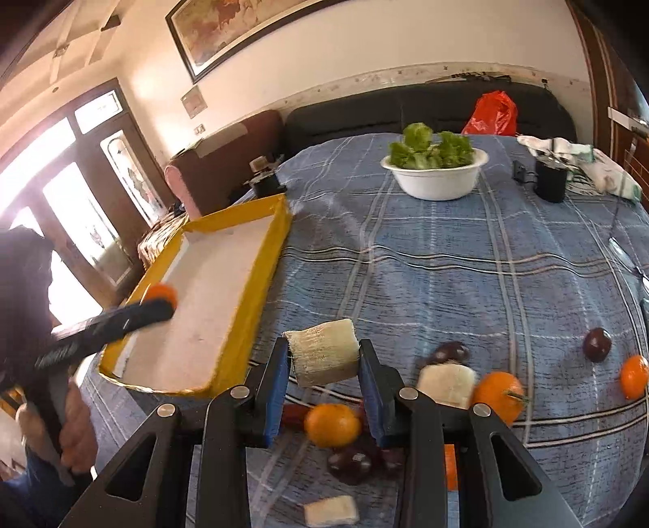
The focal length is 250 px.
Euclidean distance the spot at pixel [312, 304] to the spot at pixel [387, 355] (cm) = 9.4
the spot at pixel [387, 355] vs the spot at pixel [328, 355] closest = spot at pixel [328, 355]
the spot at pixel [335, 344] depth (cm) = 11.6
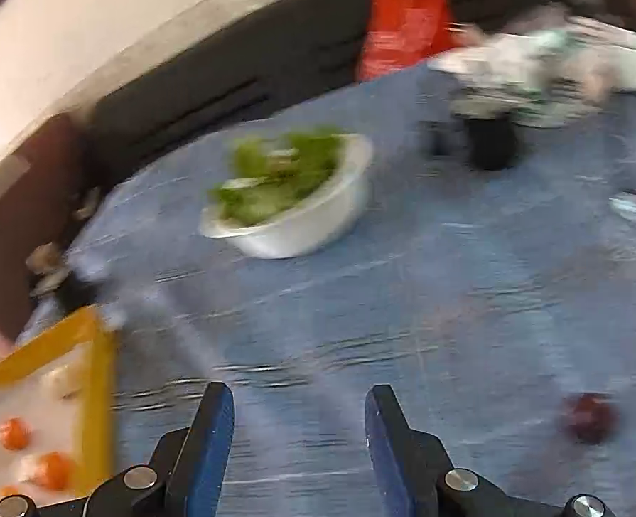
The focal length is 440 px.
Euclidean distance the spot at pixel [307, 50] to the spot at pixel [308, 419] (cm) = 135.0
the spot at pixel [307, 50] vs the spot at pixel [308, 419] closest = spot at pixel [308, 419]
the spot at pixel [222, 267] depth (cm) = 41.9
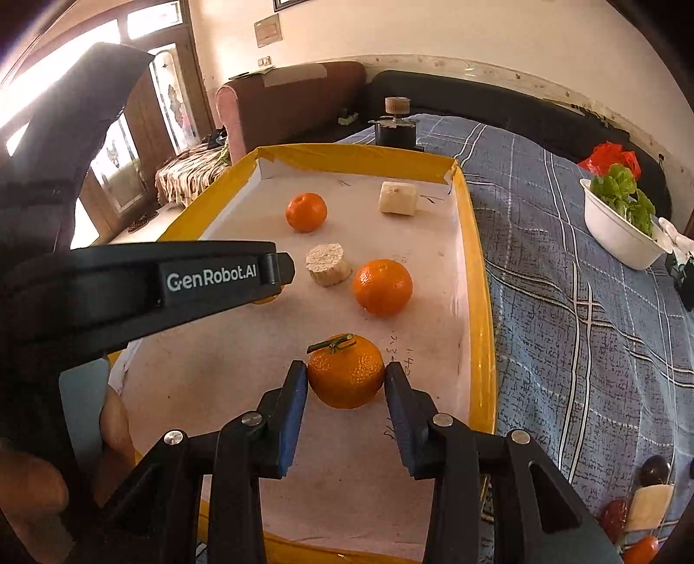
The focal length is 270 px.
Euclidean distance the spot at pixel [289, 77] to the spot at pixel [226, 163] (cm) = 69.6
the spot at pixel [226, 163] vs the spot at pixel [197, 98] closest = spot at pixel [226, 163]
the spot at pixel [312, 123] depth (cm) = 121.2
